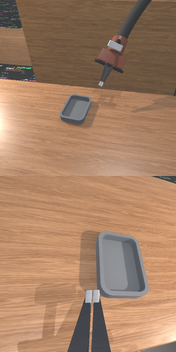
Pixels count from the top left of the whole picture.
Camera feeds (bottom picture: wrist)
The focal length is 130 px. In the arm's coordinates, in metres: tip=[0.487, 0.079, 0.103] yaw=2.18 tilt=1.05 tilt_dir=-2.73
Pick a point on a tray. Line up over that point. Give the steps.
Tray: pixel (120, 266)
Going straight down, the gripper lands at: (80, 303)
Error right in the image: about 0.081 m
Error up in the image: about 0.075 m
Image right, in the arm's axes = (cos(yaw), sin(yaw)) = (cos(2.18), sin(2.18)) = (-0.572, 0.820)
Image up, in the arm's axes = (-sin(yaw), cos(yaw)) = (-0.820, -0.572)
Move = error right * image right + error up * image up = 0.081 * (-0.572, 0.820) + 0.075 * (-0.820, -0.572) = (-0.108, 0.024) m
New position = tip + move = (0.487, 0.079) + (-0.108, 0.024) = (0.379, 0.103) m
Distance to move = sqrt((-0.108)^2 + 0.024^2) = 0.111 m
Lined up before the move (within 0.02 m)? 0.111 >= 0.02, so no
